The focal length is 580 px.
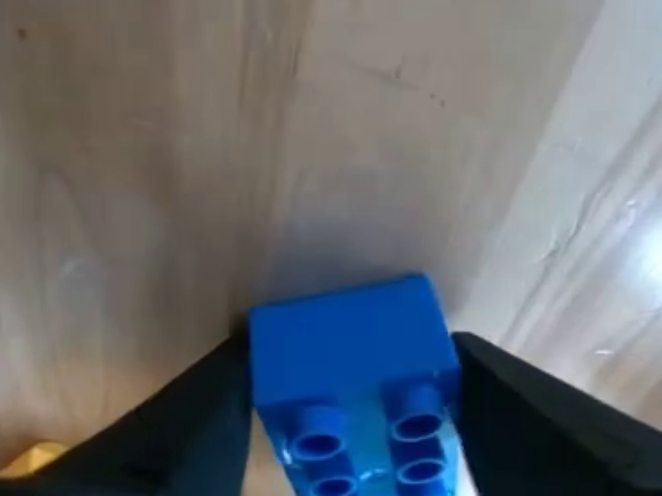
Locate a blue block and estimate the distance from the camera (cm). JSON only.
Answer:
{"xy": [355, 380], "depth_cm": 8.6}

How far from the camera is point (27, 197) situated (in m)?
0.076

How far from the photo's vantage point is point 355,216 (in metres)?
0.089

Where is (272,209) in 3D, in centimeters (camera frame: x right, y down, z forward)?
(-0.9, -0.6, 8.5)

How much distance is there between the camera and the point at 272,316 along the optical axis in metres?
0.096

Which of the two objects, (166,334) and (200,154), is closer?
(200,154)

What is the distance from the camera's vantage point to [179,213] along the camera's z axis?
0.083m

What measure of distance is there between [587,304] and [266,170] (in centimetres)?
7.1

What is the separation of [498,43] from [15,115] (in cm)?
6.0

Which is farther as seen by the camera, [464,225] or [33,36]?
[464,225]

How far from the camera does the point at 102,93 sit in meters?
0.069

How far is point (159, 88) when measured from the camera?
70 millimetres

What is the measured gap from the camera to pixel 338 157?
0.081 m

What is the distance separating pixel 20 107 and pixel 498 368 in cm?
7.5

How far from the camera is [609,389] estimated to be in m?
0.138

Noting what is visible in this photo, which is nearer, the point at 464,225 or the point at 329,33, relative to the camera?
the point at 329,33

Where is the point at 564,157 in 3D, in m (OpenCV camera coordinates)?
(0.035, -0.013, 0.088)
